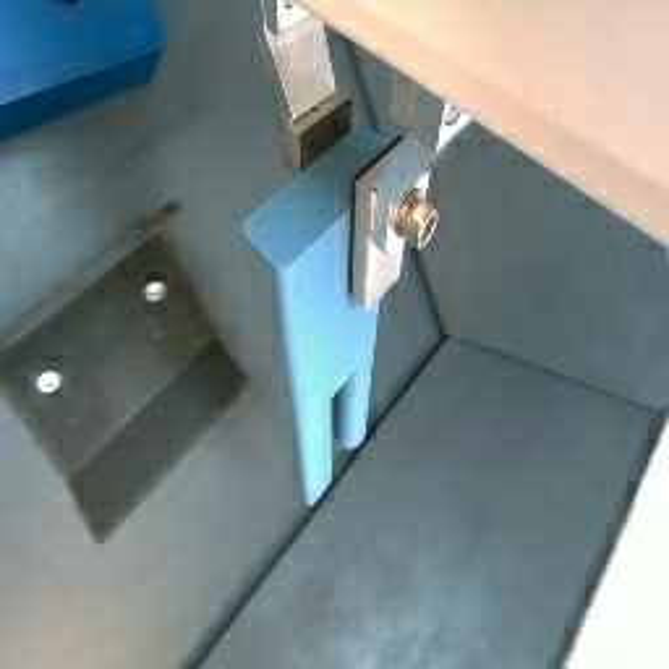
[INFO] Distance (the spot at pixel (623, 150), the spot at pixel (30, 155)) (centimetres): 30
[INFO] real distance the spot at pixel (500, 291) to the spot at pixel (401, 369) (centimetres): 12
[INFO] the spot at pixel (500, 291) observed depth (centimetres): 41
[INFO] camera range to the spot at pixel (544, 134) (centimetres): 7
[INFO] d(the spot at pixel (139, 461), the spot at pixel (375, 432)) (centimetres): 21
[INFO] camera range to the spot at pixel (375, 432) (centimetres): 39
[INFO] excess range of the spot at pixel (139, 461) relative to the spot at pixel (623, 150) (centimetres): 20
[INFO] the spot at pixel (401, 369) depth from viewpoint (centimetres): 42
